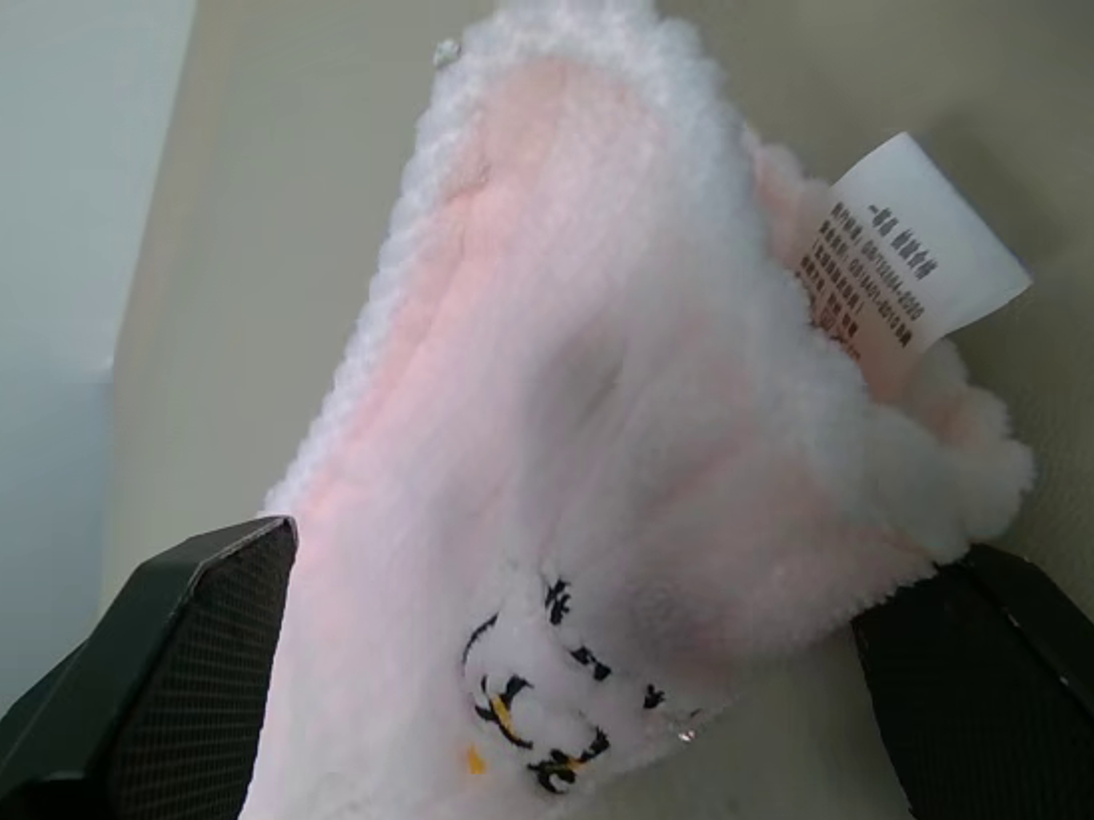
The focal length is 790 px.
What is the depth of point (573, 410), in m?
0.10
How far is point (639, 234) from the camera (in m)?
0.09
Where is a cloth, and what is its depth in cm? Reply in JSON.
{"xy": [591, 483], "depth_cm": 9.1}
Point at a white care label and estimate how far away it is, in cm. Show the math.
Pixel: (903, 268)
Endpoints: (831, 190), (948, 331)
Span in pixels = √((948 − 831)² + (331 − 190)²) = 183 px
True span ≈ 1.9 cm
Depth = focal length × true span ÷ span in pixels = 790 × 1.9 ÷ 183 = 8.2 cm
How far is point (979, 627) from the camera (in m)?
0.07
